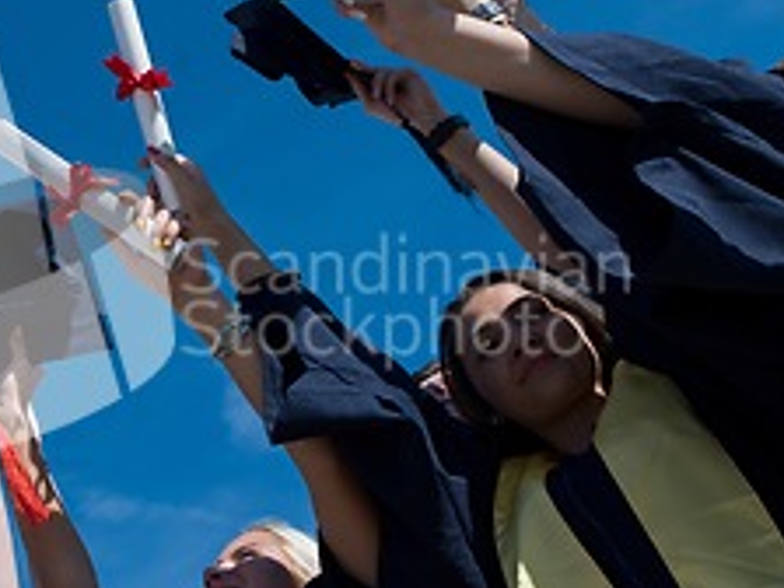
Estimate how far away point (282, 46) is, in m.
3.564
